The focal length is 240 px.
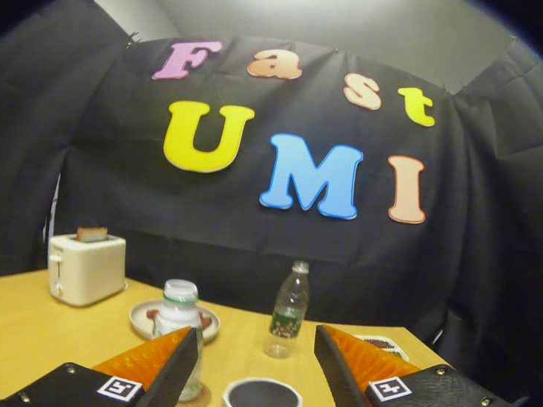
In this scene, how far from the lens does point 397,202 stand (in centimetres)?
81.5

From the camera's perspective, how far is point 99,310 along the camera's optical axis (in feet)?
1.32

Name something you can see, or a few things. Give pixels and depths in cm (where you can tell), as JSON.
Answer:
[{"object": "clear water bottle", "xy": [289, 309]}, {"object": "pale juice bottle", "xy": [180, 315]}, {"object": "small plate", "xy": [144, 320], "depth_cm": 40.5}, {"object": "cream toaster", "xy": [86, 268], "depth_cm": 40.3}, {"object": "yellow table", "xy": [5, 329]}, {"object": "round brown coaster", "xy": [195, 403], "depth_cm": 19.9}]

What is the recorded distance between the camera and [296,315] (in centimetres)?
40.5

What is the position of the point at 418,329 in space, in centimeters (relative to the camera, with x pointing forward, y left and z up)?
(72.4, -61.9, -56.4)

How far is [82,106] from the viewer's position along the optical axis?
2.549 ft

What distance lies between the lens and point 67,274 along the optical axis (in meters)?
0.37

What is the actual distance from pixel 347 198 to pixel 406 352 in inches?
23.52

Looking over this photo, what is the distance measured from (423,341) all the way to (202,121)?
54.28 inches

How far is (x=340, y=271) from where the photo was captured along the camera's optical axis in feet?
2.56

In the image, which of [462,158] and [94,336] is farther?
[462,158]

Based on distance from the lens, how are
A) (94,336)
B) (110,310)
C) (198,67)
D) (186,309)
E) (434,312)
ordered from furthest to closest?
1. (198,67)
2. (434,312)
3. (110,310)
4. (94,336)
5. (186,309)

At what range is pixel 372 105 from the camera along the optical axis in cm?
87.9

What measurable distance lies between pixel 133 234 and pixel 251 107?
2.324ft

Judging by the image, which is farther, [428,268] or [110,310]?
[428,268]

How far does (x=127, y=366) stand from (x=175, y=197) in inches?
31.30

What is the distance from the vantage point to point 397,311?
2.461 feet

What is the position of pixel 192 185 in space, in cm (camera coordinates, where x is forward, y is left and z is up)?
(81.8, 27.6, 7.8)
